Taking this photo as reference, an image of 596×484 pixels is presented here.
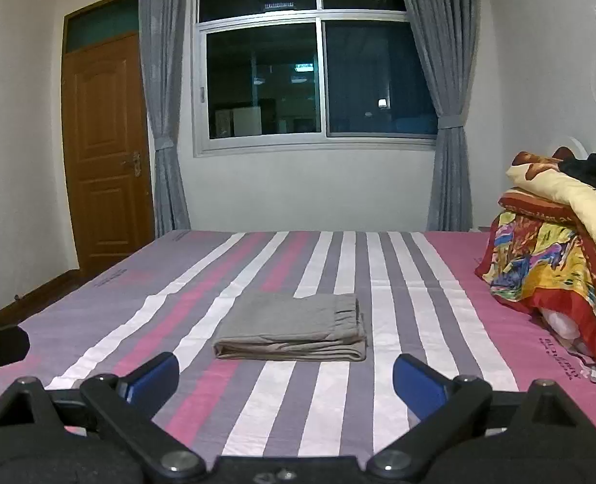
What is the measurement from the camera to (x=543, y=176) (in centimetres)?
78.9

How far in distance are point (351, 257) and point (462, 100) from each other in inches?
59.77

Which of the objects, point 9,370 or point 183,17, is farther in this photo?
point 183,17

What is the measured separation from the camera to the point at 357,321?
708mm

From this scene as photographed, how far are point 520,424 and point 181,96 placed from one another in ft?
8.434

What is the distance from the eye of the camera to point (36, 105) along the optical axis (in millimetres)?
2074

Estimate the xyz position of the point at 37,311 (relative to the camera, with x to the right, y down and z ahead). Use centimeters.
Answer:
(-183.1, 44.6, 200.7)

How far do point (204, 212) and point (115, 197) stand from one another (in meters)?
0.720

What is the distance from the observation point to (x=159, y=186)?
7.343ft

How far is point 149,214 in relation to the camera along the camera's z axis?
2.426m

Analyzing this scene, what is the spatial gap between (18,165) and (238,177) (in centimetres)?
165.4

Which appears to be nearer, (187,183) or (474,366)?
(474,366)

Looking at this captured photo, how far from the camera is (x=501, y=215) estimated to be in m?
1.068

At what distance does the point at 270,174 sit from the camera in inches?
91.65

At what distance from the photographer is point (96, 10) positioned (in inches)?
83.13

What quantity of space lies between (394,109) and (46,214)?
8.755 ft

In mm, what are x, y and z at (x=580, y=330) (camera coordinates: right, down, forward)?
(603, 170, 571)

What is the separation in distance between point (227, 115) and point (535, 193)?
2.019 m

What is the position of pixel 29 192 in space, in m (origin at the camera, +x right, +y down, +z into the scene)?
(-1.979, -0.422, 2.111)

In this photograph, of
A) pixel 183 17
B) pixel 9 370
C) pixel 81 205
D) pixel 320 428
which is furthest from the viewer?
pixel 81 205

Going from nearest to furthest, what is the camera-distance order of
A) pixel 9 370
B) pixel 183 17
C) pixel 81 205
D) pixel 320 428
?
pixel 320 428, pixel 9 370, pixel 183 17, pixel 81 205

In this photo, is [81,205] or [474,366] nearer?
[474,366]

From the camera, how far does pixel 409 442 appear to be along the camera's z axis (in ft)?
0.195
